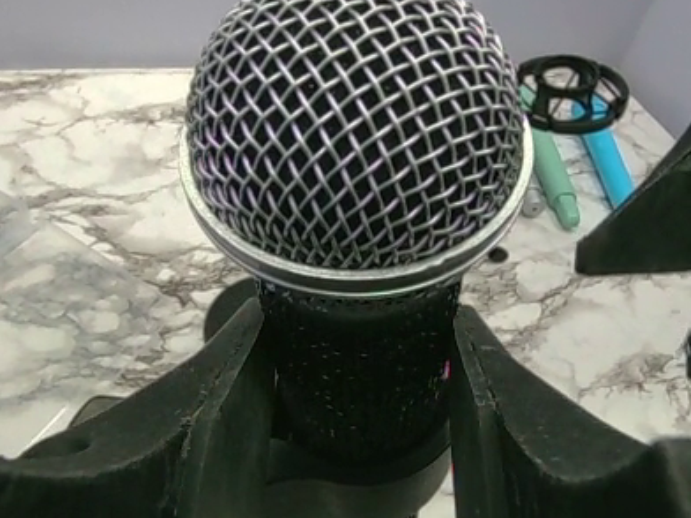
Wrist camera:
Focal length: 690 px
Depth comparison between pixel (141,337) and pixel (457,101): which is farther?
pixel (141,337)
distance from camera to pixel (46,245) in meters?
roughly 0.604 metres
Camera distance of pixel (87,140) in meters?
roughly 0.704 metres
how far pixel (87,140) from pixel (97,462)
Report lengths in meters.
roughly 0.691 metres
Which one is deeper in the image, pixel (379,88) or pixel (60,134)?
pixel (60,134)
